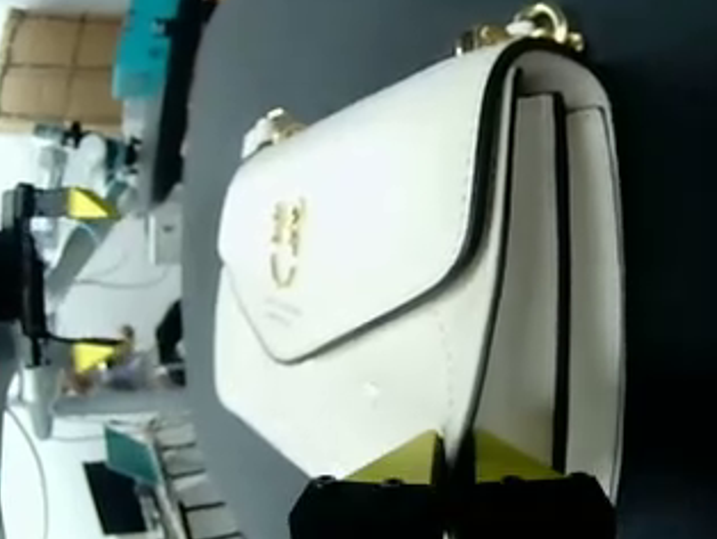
The image puts point (x=421, y=298) at a depth of 10.8 cm.
Along the camera's viewing axis, point (x=651, y=334) is 10.5 cm out.
The z-distance from the camera to point (x=574, y=464) is 11.4 cm.
Measured from the camera, point (x=259, y=295) is 19.0 cm away.
